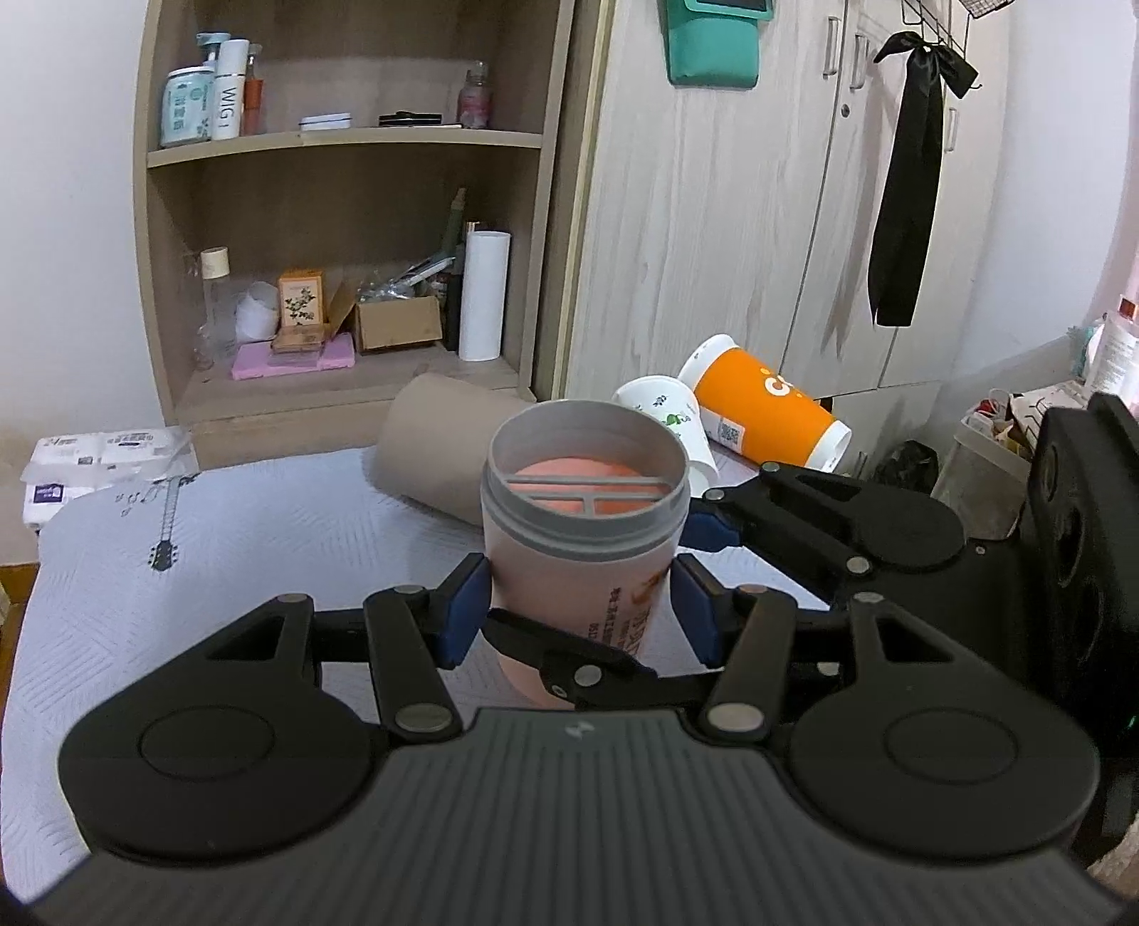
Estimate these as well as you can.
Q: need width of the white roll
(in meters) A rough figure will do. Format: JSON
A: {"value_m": 0.06}
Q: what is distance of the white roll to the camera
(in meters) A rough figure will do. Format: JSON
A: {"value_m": 0.68}
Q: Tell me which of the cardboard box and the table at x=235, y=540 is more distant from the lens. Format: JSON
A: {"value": "cardboard box"}
